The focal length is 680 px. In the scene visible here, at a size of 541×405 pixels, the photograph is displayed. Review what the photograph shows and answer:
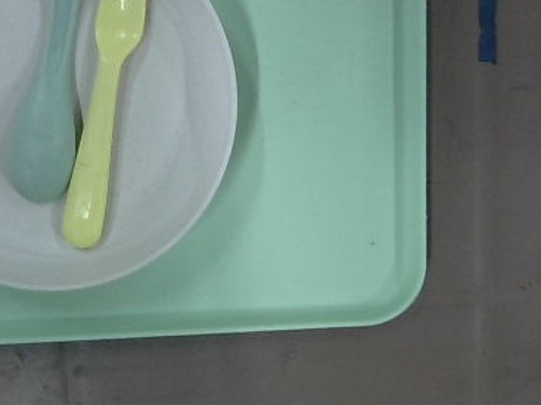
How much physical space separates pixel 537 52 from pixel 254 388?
9.73 inches

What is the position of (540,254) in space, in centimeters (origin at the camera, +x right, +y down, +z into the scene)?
(15.5, 3.0, 40.3)

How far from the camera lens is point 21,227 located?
0.37 m

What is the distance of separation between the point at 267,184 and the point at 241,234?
32 millimetres

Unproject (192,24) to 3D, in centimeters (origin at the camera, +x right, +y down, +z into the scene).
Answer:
(-4.1, -9.4, 35.8)

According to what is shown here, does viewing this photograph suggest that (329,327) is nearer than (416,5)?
No

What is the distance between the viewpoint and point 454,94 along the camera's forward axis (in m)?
0.39

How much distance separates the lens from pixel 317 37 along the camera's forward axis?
37.4 cm

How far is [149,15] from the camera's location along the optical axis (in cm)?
36.1

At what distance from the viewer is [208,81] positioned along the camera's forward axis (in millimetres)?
364

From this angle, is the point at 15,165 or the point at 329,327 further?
the point at 329,327

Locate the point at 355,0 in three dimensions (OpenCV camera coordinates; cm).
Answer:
(4.6, -10.8, 37.2)

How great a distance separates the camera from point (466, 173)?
39.1 cm

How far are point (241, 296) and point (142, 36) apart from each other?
15.5 centimetres

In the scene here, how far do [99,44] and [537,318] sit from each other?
11.55 inches

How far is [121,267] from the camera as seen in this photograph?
14.73 inches

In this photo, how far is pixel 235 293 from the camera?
0.39 metres

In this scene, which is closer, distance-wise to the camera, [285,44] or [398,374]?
[285,44]

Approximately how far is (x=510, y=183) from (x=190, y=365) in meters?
0.21

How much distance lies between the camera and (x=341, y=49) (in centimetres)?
37.6

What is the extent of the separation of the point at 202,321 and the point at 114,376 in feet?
0.20
